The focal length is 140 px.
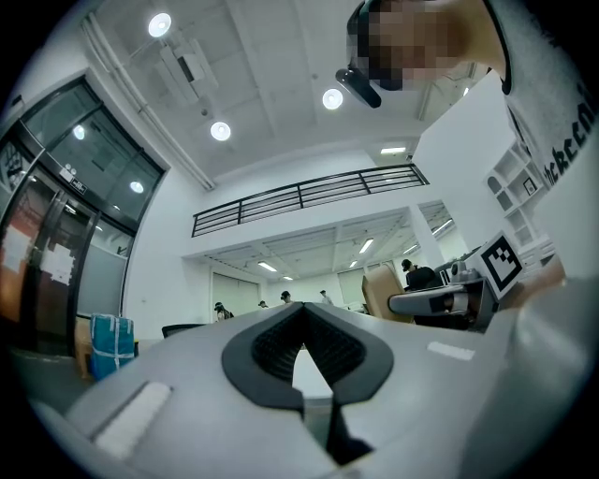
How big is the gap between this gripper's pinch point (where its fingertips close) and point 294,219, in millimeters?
2565

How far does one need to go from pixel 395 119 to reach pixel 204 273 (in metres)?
7.888

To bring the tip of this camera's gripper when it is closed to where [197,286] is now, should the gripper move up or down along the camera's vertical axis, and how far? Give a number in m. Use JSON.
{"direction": "down", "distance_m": 1.241}

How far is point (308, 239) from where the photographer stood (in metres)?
3.484

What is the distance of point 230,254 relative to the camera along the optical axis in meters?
3.684

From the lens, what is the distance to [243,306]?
480.4 cm

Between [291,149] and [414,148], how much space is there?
5051mm

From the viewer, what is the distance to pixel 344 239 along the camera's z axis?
3954 mm

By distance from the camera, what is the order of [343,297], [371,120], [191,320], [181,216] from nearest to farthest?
[191,320] → [181,216] → [371,120] → [343,297]

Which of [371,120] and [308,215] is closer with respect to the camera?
[308,215]

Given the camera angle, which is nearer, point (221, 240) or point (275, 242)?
point (221, 240)

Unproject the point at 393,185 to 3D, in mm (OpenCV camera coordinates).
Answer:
(2136, -1189, 2868)

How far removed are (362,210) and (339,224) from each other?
1.649ft

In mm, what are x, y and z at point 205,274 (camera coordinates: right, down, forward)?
(-2684, 1061, 3432)

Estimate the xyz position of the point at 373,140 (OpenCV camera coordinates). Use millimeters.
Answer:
(2175, -2904, 3536)

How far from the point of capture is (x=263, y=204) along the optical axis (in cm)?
314.5

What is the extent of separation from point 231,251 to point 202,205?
172.6cm

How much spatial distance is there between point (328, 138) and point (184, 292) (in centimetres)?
546.7

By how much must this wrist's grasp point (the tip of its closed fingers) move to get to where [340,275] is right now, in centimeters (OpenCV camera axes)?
(180.7, 179.9, 635.3)

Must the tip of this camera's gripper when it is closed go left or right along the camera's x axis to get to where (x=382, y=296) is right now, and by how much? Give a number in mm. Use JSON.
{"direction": "right", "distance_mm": 114}

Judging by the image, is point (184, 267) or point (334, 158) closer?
point (184, 267)

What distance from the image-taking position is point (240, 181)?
147.95 inches

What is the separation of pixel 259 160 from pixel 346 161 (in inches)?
93.71

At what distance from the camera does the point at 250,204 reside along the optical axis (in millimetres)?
3149

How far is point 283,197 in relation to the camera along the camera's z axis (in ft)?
10.238

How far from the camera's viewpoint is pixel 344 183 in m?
3.006

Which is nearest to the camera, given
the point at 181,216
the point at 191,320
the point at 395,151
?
the point at 191,320
